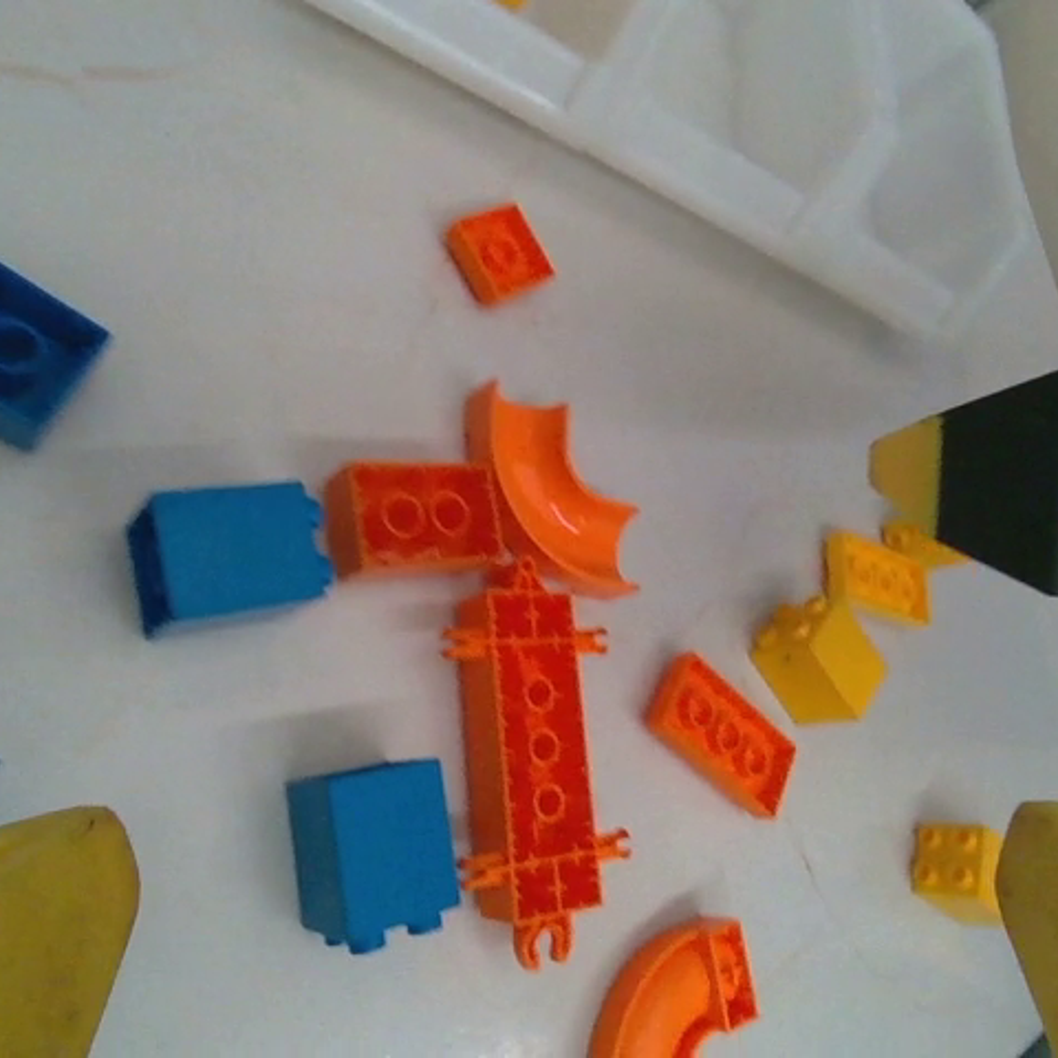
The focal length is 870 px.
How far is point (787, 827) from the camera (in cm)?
34.1
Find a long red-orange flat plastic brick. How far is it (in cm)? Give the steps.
Location: (534, 761)
Edges: (522, 564), (554, 960)
Apparent size = sqrt((554 - 522)^2 + (960 - 564)^2) = 397 px
True size ≈ 11.7 cm
Depth = focal length * true size / apparent size = 870 * 11.7 / 397 = 25.6 cm
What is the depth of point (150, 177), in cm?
25.6
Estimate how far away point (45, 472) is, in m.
0.22
